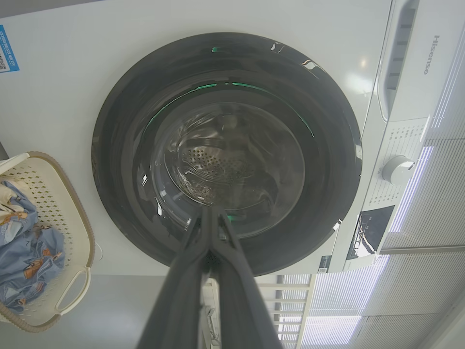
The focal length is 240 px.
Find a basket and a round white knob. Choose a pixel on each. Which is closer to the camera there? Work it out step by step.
Basket: at (69, 219), depth ≈ 52.9 cm
Round white knob: at (398, 170), depth ≈ 43.6 cm
Compare the depths: 43.6 < 52.9
Answer: round white knob
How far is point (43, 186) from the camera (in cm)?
48.1
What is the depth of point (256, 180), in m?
0.502
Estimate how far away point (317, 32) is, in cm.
33.4
